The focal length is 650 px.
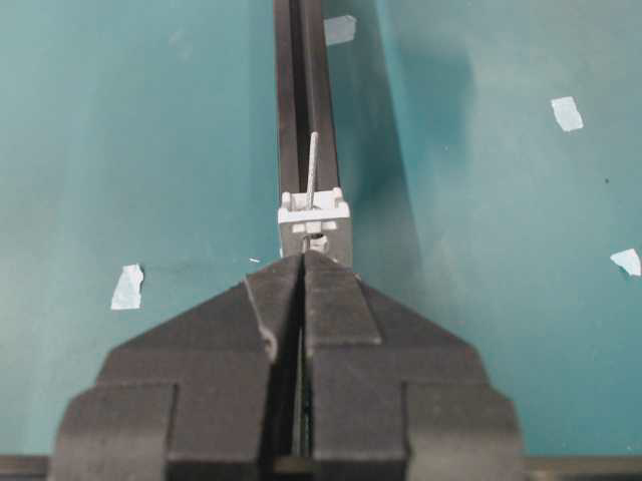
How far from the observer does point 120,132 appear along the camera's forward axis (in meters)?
0.278

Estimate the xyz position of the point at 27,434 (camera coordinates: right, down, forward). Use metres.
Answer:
(-0.093, 0.060, 0.209)

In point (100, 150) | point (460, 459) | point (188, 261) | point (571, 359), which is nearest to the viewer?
point (460, 459)

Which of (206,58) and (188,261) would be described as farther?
(206,58)

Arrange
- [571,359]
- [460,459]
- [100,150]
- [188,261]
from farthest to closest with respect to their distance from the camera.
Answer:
[100,150]
[188,261]
[571,359]
[460,459]

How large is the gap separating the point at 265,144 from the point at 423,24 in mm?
102

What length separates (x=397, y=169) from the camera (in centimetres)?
26.1

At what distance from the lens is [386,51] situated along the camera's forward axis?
298 millimetres

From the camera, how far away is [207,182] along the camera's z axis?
26.2 cm

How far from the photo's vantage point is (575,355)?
0.706 ft

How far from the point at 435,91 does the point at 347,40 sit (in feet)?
0.168

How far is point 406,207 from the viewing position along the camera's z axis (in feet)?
0.822

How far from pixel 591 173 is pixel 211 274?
0.152m

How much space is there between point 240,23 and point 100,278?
5.78 inches

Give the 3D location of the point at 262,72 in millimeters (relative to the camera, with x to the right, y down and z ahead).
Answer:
(-25, -80, 294)

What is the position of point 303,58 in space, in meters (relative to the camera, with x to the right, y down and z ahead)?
(-0.005, -0.074, 0.251)

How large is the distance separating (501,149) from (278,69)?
95 mm

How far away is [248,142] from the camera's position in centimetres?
27.2

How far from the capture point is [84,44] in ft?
1.020

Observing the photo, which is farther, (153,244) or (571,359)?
(153,244)

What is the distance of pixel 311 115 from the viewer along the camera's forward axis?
0.758 ft

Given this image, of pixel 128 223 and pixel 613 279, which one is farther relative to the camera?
pixel 128 223
